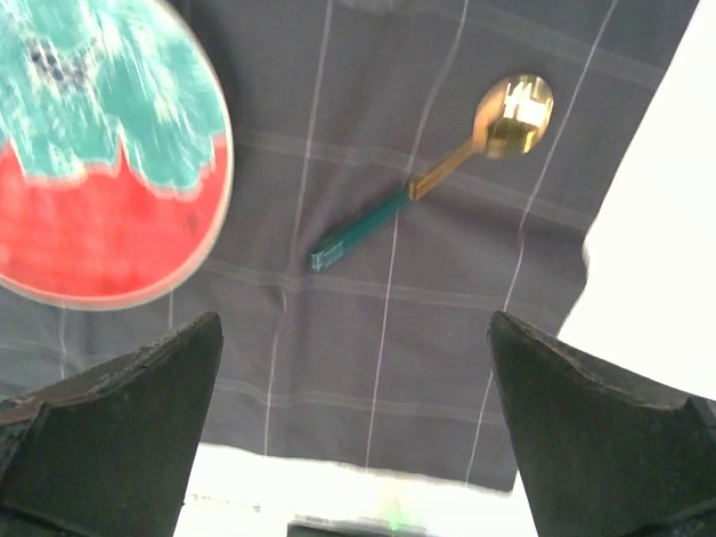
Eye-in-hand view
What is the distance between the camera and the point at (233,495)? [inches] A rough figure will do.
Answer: 15in
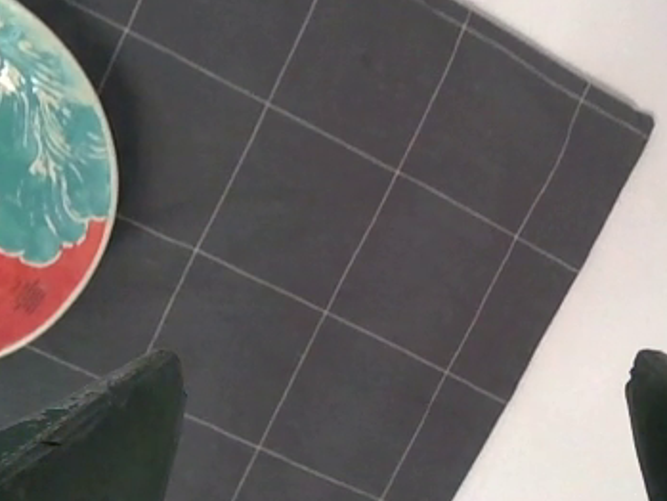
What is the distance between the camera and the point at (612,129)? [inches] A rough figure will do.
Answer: 18in
